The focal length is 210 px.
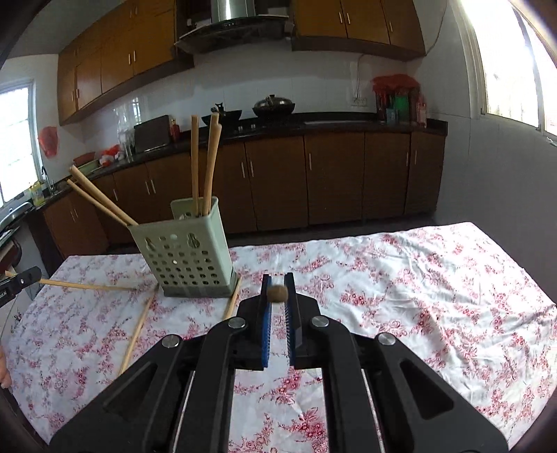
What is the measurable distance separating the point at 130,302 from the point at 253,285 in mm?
233

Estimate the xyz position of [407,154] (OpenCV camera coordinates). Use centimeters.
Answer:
(94.3, -51.9, 129.5)

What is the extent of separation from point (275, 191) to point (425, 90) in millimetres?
1635

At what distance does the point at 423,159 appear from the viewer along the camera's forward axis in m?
1.302

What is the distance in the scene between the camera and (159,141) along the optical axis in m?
1.679

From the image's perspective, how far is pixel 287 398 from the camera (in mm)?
173

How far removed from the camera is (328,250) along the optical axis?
1.306ft

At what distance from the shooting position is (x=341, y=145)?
1.293 m

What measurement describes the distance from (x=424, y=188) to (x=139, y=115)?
2711mm

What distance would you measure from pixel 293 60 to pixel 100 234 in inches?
93.51

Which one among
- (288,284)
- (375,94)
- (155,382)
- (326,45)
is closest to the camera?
(155,382)

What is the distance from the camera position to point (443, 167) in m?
1.325

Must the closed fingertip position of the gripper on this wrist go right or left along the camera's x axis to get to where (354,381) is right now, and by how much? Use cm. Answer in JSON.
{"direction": "right", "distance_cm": 2.0}

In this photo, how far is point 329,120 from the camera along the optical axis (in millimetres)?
1702

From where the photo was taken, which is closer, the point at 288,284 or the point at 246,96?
the point at 288,284

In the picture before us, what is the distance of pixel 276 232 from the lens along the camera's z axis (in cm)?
163.2

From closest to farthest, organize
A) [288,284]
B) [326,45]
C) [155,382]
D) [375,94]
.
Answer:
1. [155,382]
2. [288,284]
3. [326,45]
4. [375,94]

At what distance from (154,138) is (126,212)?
74.0 cm

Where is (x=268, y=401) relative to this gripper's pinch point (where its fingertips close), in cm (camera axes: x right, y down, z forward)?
(-1.1, 14.7, 4.0)

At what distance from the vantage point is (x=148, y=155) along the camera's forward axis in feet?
4.428

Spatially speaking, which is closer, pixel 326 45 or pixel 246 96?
pixel 326 45

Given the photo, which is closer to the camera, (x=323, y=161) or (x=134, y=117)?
(x=323, y=161)

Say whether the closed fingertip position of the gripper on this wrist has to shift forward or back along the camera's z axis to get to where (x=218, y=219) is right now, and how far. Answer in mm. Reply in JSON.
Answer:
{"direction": "forward", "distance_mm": 153}

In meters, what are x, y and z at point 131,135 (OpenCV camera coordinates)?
(-1.453, -0.907, 1.631)

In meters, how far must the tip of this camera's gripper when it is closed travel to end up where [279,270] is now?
0.233

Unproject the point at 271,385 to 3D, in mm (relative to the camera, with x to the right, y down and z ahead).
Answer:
(-8, 174, 187)

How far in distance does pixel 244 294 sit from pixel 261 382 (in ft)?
0.482
